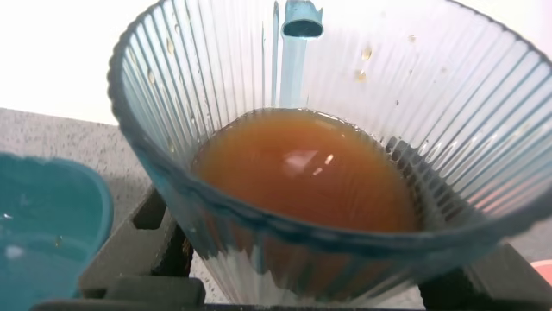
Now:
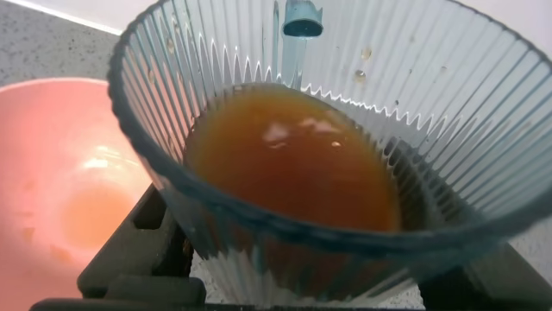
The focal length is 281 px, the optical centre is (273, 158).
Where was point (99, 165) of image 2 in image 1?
out of view
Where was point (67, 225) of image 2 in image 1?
out of view
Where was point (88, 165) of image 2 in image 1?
out of view
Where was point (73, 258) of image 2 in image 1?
out of view
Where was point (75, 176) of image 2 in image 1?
out of view
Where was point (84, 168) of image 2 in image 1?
out of view
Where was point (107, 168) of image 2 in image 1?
out of view
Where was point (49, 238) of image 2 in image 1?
out of view
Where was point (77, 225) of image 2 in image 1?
out of view
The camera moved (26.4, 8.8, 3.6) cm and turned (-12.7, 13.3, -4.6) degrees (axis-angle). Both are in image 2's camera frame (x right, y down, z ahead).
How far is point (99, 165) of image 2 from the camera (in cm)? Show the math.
In image 1: out of view, so can't triangulate
Depth: about 22.2 cm
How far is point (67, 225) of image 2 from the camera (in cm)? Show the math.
In image 1: out of view, so can't triangulate
Depth: about 20.5 cm
